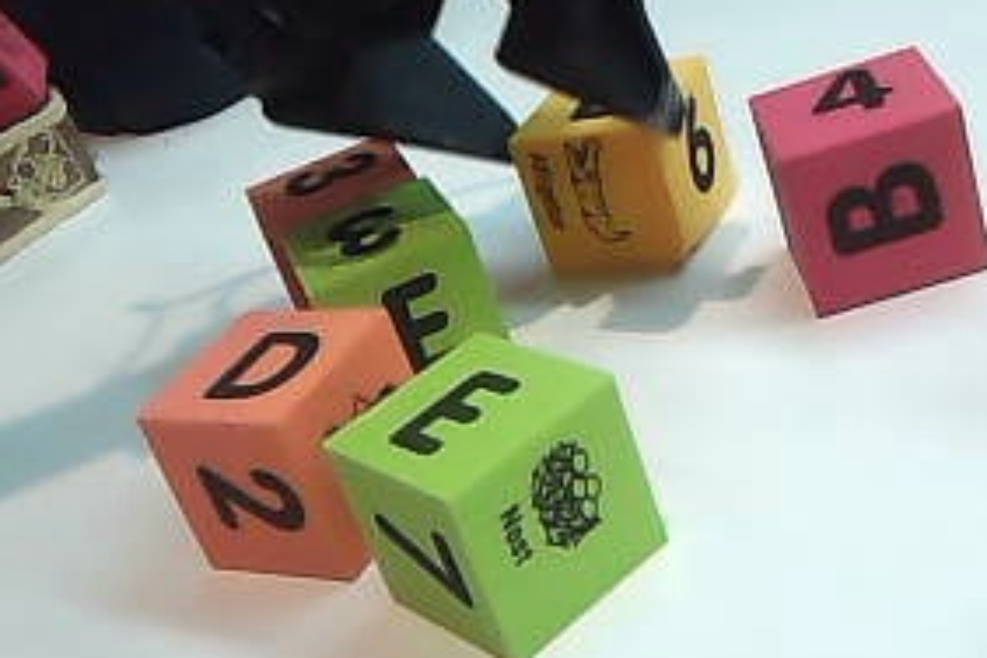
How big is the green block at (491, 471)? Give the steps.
True size ≈ 6.8 cm
Edge pixels: (421, 372), (587, 606)
Size in the image = sqrt((587 - 421)^2 + (606 - 372)^2) = 287 px
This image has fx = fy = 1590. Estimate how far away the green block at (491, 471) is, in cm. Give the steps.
Distance = focal length * true size / size in the image = 1590 * 6.8 / 287 = 37.7 cm
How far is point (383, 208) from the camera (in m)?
0.48
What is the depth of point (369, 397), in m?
0.41
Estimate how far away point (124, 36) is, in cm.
75.8
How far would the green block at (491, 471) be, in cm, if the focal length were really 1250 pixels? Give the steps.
Distance = focal length * true size / size in the image = 1250 * 6.8 / 287 = 29.6 cm
